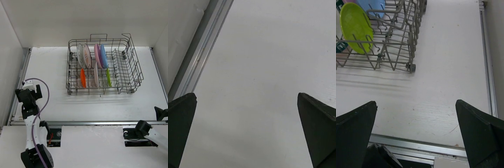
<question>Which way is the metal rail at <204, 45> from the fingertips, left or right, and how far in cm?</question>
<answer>Left by 7.9 centimeters</answer>
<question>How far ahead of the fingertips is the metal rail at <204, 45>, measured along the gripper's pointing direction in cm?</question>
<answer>16.2 centimeters</answer>
